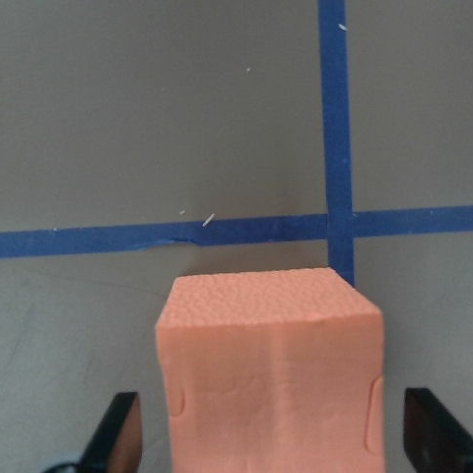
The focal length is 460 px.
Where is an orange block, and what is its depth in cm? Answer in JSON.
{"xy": [271, 355], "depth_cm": 11.9}
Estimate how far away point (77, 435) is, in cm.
18.3
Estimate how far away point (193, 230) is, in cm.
17.3
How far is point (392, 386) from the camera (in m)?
0.184
